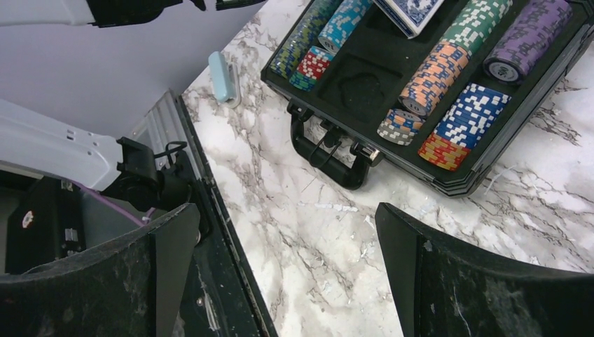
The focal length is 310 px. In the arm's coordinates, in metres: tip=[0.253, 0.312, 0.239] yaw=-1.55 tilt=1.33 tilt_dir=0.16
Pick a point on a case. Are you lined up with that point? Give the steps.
Case: at (351, 98)
Spot straight below the gripper: (400, 260)
Offset right in the picture ≈ -0.022 m
Offset up in the picture ≈ 0.195 m
Picture right, in the arm's axes = (cos(yaw), sin(yaw)) = (cos(-1.55), sin(-1.55)) = (0.021, -1.000)
Picture up, in the arm's axes = (-sin(yaw), cos(yaw)) = (1.000, 0.021)
Move = offset right * picture right + offset up * picture up = -0.022 * (0.021, -1.000) + 0.195 * (1.000, 0.021) = (0.195, 0.026) m
New position = tip + move = (0.253, 0.312) + (0.195, 0.026) = (0.448, 0.338) m
Length of the move = sqrt(0.195^2 + 0.026^2) = 0.197 m
Lined up (within 0.02 m)? 0.197 >= 0.02, so no
